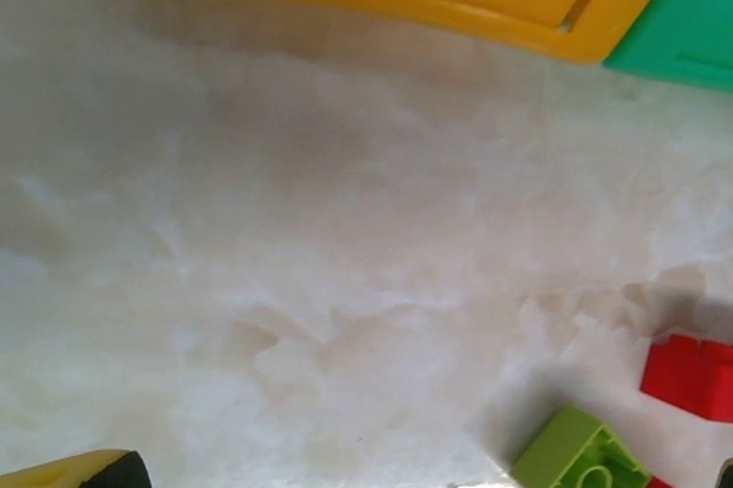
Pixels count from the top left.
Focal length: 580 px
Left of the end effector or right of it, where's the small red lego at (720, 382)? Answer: right
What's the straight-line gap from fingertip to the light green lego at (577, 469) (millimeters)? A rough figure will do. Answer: approx. 103 mm
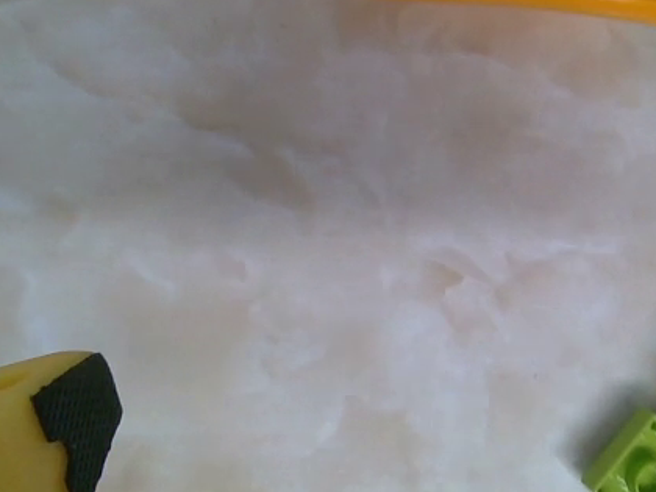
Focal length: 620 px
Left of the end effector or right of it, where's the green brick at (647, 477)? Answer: right
